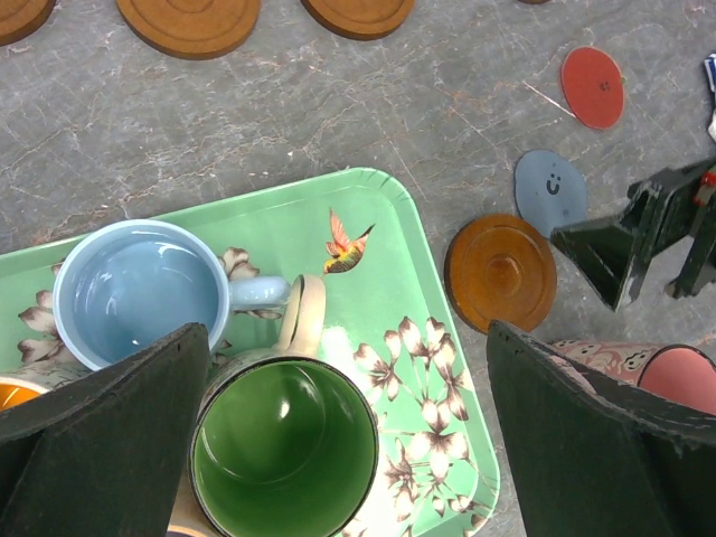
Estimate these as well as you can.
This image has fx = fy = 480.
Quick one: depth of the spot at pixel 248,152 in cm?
38.0
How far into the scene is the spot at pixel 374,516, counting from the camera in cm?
37.4
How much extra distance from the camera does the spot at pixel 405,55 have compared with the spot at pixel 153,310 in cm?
9.4
